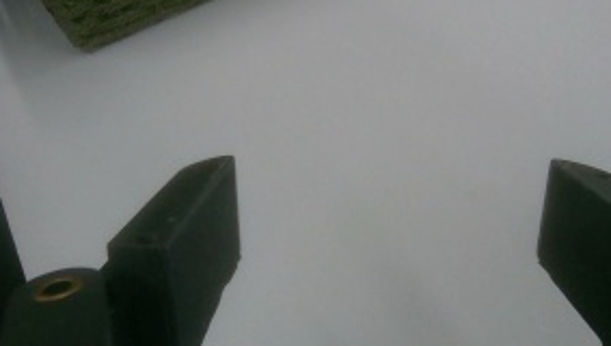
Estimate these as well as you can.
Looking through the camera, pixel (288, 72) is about 12.1 inches away.
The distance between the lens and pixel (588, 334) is 7.2 inches.
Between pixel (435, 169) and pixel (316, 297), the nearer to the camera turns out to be pixel (316, 297).
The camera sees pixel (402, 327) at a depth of 7.7 inches.
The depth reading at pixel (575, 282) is 3.4 inches.
